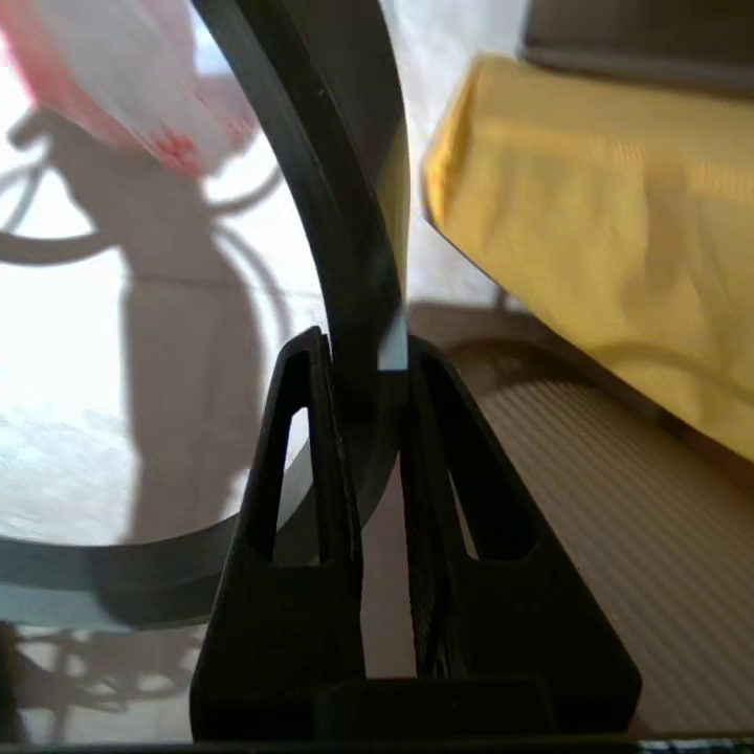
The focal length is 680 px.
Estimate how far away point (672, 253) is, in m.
0.389
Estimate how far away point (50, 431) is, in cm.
63.1
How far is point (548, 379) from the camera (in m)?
0.631
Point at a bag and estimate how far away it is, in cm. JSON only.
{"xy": [735, 239], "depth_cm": 34.2}
